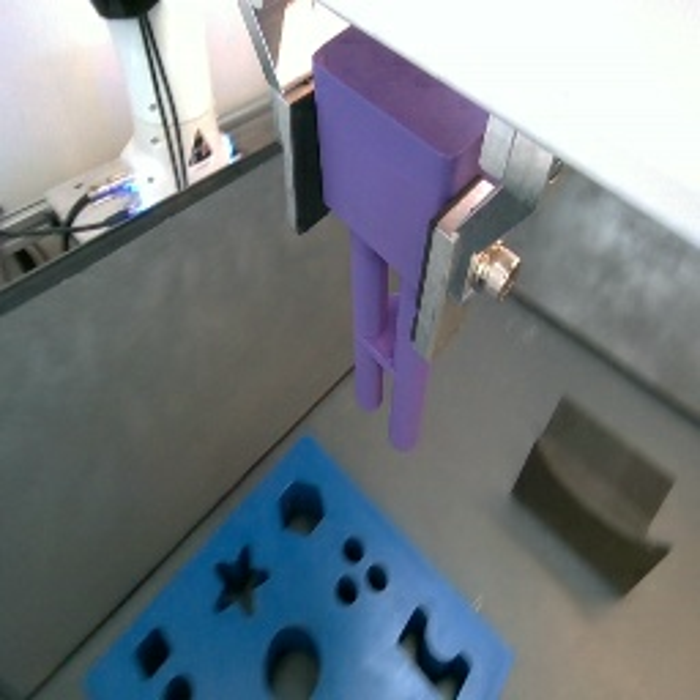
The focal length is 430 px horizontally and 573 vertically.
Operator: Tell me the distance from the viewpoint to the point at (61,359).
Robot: Approximately 36 centimeters
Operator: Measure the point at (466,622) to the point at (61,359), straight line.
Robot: Approximately 37 centimeters
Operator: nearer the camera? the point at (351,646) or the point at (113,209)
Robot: The point at (351,646)
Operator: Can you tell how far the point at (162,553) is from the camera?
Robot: Approximately 40 centimeters
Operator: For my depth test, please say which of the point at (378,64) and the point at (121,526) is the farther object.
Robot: The point at (121,526)
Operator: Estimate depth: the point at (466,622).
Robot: Approximately 34 centimeters
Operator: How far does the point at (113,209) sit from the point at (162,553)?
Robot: Approximately 45 centimeters
